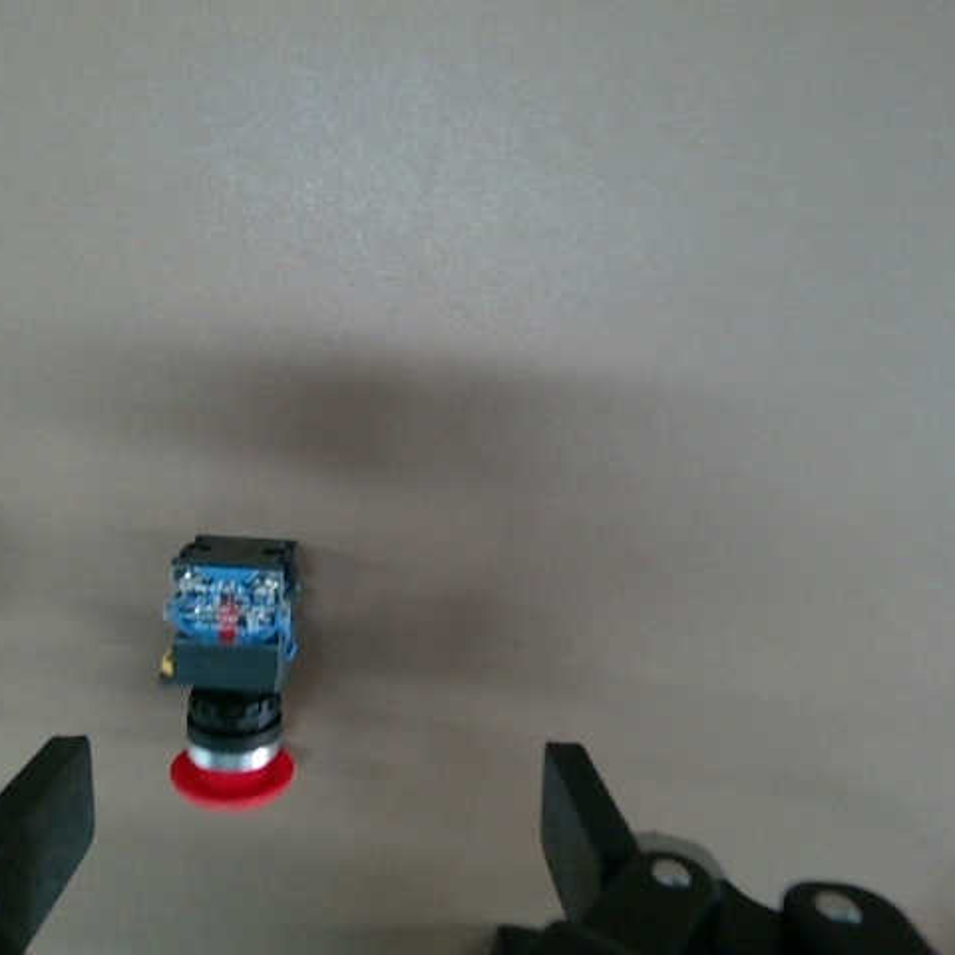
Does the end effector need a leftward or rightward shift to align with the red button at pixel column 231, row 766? Left
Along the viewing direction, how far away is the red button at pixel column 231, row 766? About 23.2 cm
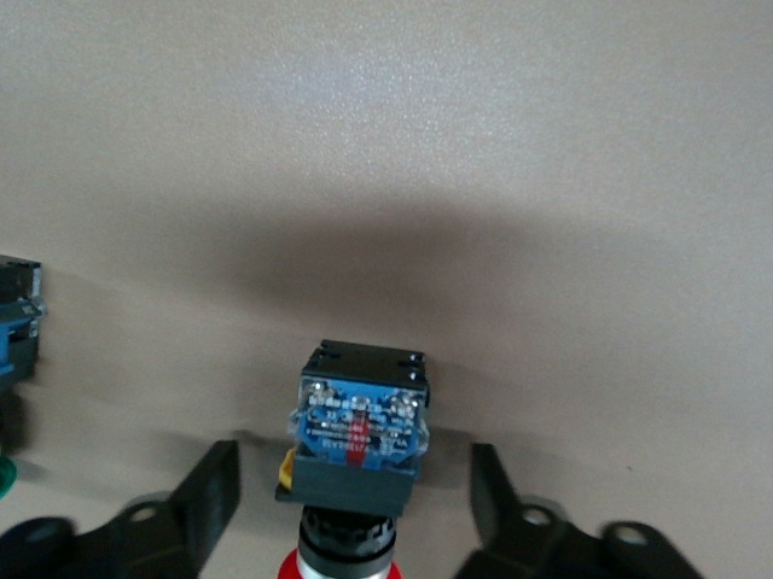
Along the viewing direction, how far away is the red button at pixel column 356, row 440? About 12.4 cm
